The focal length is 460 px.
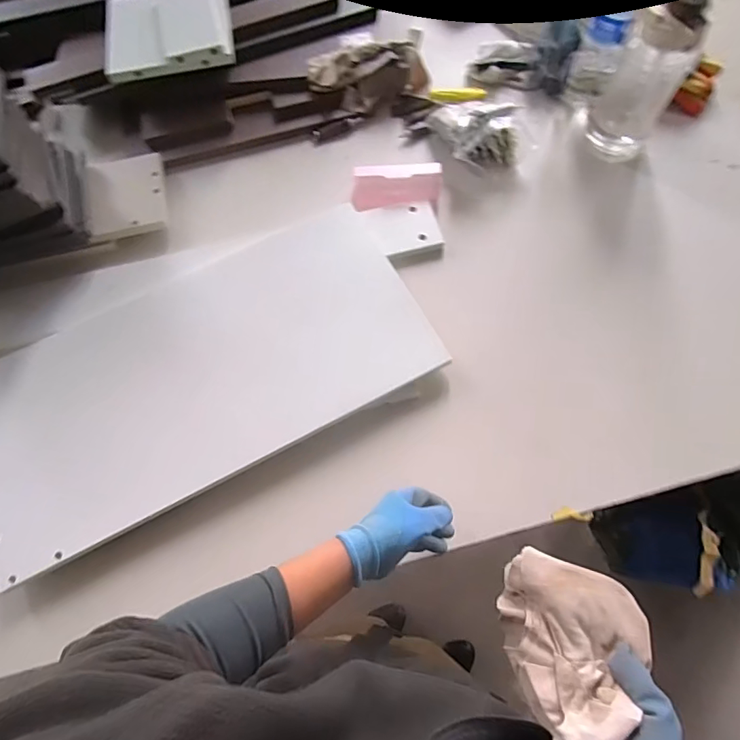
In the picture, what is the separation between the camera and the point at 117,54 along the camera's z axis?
844mm

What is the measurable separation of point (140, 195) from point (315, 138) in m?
0.338

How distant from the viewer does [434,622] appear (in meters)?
1.447

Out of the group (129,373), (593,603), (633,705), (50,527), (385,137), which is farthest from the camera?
(385,137)

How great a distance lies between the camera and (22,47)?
1.043 meters

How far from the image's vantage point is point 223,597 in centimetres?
39.0

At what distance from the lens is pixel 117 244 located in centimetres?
81.8

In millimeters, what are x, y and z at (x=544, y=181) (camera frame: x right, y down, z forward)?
(317, -342, 840)

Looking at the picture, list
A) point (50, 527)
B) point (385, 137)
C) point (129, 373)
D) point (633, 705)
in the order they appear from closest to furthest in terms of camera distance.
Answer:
point (633, 705)
point (50, 527)
point (129, 373)
point (385, 137)

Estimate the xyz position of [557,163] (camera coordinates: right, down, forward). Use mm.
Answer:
(341, -375, 841)

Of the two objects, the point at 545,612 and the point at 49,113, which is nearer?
the point at 545,612

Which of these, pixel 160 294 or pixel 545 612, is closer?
pixel 545 612

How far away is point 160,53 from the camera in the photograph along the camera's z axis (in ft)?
2.711

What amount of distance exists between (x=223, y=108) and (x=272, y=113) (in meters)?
0.094

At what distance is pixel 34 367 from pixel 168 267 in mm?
248

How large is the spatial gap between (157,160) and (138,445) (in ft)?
1.696

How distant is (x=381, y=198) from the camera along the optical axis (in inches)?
30.98

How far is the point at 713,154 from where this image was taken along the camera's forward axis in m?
0.857

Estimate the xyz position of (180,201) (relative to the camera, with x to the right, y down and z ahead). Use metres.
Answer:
(-0.340, -0.302, 0.831)

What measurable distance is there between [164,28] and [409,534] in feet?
3.144

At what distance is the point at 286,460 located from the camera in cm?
69.0

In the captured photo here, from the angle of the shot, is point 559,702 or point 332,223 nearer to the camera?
point 559,702

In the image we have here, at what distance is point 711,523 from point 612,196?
67.0 cm
